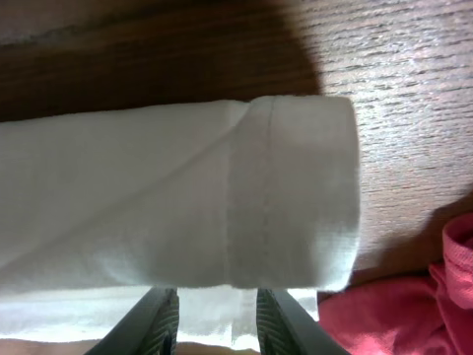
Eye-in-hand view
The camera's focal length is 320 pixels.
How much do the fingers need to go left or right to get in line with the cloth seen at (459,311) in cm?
Right: 10.2 cm.

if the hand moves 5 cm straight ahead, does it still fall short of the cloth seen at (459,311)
No.

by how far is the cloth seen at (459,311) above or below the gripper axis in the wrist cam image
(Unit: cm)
Down: 3.5 cm.

